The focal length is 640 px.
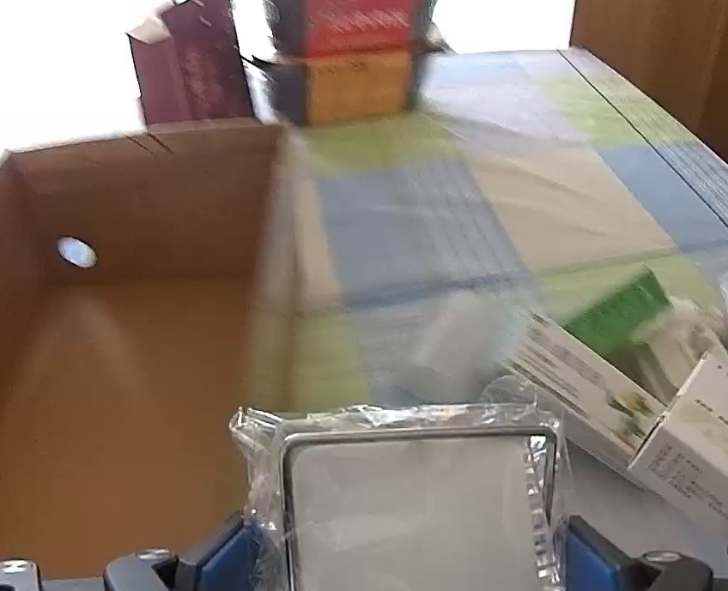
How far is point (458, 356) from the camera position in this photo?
0.420 meters

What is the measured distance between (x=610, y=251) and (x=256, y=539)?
44.9cm

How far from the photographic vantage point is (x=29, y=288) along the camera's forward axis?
42.9 cm

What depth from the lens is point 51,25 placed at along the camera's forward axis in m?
1.557

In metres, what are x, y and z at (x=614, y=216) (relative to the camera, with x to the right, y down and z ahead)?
(0.221, -0.075, 0.541)

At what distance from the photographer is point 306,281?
1.576 feet

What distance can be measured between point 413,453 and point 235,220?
12.98 inches

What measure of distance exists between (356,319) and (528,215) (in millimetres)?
194

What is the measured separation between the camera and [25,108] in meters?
1.676

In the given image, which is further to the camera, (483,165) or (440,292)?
(483,165)

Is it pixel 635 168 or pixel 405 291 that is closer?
pixel 405 291

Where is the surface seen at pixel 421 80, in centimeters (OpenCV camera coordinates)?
(5.7, -23.0, 65.5)

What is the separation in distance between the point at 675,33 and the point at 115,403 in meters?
0.951

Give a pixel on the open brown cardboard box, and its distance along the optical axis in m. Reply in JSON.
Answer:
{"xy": [80, 373], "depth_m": 0.409}

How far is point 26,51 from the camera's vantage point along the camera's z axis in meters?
1.572

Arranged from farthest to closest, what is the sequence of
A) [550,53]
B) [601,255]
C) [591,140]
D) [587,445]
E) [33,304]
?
[550,53] → [591,140] → [601,255] → [33,304] → [587,445]

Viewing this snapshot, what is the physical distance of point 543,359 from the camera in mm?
310

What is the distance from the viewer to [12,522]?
32.1cm
